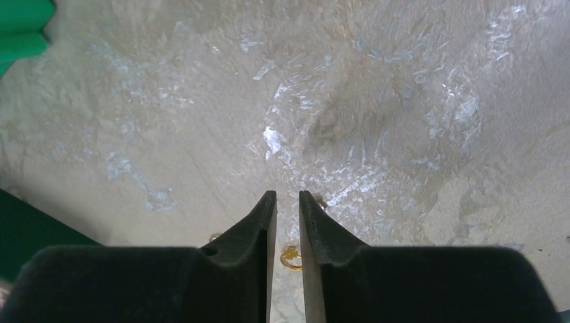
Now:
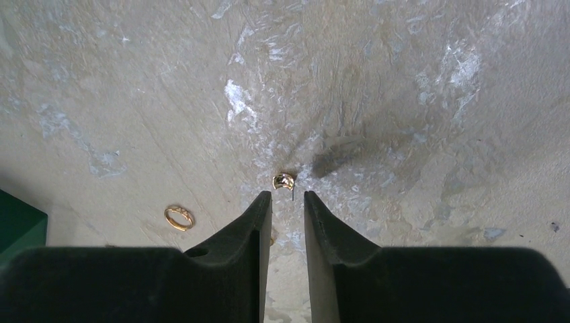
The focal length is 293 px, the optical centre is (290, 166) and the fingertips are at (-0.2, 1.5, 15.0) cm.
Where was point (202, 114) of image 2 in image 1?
[244, 155]
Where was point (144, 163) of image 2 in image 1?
[193, 198]
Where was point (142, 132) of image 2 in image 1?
[192, 172]
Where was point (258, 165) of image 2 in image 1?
[292, 195]
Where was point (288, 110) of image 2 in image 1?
[318, 148]
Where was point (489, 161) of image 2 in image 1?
[498, 183]
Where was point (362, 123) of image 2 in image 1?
[382, 156]
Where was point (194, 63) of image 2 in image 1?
[238, 114]
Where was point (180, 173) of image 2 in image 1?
[224, 205]
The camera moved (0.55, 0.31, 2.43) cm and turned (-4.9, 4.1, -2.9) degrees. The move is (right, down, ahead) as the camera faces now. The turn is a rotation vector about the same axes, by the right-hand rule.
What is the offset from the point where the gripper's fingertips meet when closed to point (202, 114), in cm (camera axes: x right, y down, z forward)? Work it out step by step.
Match in image 1: (244, 155)
Lens distortion: small
With the camera's turn undone = (244, 155) rotated by (4.9, -4.1, 2.9) degrees = (223, 127)
Disparity in x = 223 − 202 = 21 px
Pixels from centre = 223 − 290 = -67 px
Depth = (focal length × move right − pixels from centre × move ahead) / disparity = (293 × 0.55 − (-67) × 2.43) / 21 = (161.15 − (-162.81)) / 21 = 323.96 / 21 = 15.4 cm
Right of the camera = (x − centre x) × depth / focal length = (202 − 290) × 15.4 / 293 = -4.6 cm
Down from the camera = (y − centre y) × depth / focal length = (114 − 166) × 15.4 / 293 = -2.7 cm
From the fingertips = (right, down, depth) − fingertips = (-4.6, -2.7, 15.4) − (-0.2, 1.5, 15.0) = (-4.4, -4.2, 0.4) cm
If I closed now, would that point be between the fingertips? no
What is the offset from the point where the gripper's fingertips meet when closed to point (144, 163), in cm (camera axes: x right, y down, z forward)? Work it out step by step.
Match in image 1: (193, 198)
Lens distortion: small
With the camera's turn undone = (193, 198) rotated by (4.9, -4.1, 2.9) degrees = (169, 168)
Disparity in x = 169 − 144 = 25 px
Pixels from centre = 169 − 290 = -121 px
Depth = (focal length × move right − pixels from centre × move ahead) / disparity = (293 × 0.55 − (-121) × 2.43) / 25 = (161.15 − (-294.03)) / 25 = 455.18 / 25 = 18.2 cm
Right of the camera = (x − centre x) × depth / focal length = (144 − 290) × 18.2 / 293 = -9.1 cm
Down from the camera = (y − centre y) × depth / focal length = (163 − 166) × 18.2 / 293 = -0.2 cm
From the fingertips = (right, down, depth) − fingertips = (-9.1, -0.2, 18.2) − (-0.2, 1.5, 15.0) = (-8.9, -1.7, 3.2) cm
If I closed now, would that point be between the fingertips? no
